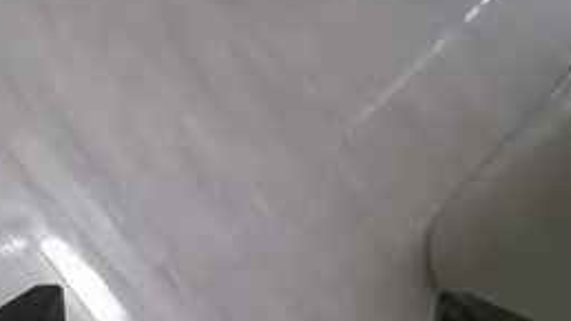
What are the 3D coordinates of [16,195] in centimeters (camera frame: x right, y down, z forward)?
(-8.0, 1.0, 20.5)

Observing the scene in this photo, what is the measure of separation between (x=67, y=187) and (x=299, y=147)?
0.080m

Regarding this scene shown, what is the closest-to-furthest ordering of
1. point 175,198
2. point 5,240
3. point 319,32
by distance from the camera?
point 5,240, point 175,198, point 319,32

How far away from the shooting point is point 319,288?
0.754 feet

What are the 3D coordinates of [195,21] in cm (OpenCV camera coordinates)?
(-3.2, -4.9, 25.5)

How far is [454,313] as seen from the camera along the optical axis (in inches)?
4.09

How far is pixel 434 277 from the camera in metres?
0.246

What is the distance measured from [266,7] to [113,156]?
0.085 metres

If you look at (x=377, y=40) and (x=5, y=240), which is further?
(x=377, y=40)

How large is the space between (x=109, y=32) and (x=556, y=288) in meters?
0.157

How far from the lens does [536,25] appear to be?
1.037 feet

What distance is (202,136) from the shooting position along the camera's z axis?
23.7 centimetres

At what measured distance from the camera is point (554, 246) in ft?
0.628

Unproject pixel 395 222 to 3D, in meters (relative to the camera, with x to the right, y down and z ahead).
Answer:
(0.036, 0.021, 0.251)

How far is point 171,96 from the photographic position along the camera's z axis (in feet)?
0.783

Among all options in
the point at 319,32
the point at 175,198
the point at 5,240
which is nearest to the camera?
the point at 5,240

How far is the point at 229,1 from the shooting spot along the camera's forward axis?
26.3 cm

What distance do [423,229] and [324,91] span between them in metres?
0.059

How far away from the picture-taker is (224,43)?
0.256 m

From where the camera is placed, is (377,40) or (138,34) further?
(377,40)

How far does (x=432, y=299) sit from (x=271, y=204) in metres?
0.062

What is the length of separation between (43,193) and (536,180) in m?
0.136

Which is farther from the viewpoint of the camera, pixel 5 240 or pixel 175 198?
pixel 175 198
